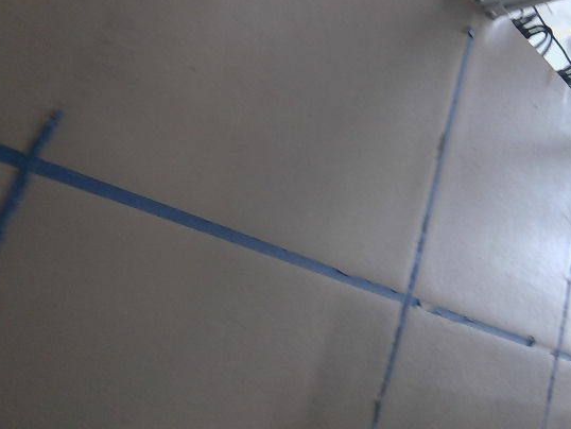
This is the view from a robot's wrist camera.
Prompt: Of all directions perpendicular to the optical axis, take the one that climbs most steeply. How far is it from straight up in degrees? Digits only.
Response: 51

